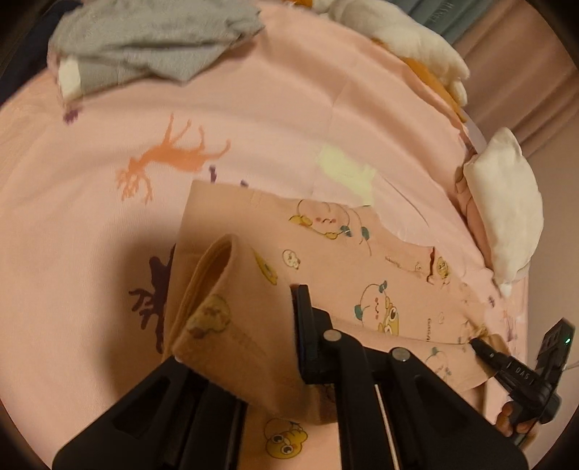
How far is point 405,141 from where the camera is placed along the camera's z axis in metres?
0.252

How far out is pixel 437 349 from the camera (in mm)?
139

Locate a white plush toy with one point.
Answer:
(405,32)

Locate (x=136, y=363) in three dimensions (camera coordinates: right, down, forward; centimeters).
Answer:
(-7.1, 5.8, 7.3)

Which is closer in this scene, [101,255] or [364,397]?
[364,397]

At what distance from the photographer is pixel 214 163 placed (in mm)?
132

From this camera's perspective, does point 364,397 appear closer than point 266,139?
Yes

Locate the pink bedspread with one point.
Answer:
(90, 224)

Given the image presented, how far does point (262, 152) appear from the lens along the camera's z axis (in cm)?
15.1

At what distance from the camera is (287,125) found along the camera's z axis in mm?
177

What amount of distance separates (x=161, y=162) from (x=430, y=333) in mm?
238

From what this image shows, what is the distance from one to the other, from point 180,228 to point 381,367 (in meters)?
0.112

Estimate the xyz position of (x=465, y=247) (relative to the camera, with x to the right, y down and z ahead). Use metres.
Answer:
(0.251, 0.014, 0.245)

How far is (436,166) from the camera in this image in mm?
262

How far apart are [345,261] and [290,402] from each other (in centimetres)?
9.4

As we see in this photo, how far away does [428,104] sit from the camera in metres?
0.252

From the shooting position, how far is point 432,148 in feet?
0.822

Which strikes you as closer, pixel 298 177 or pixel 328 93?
pixel 298 177

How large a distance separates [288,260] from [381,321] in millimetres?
77
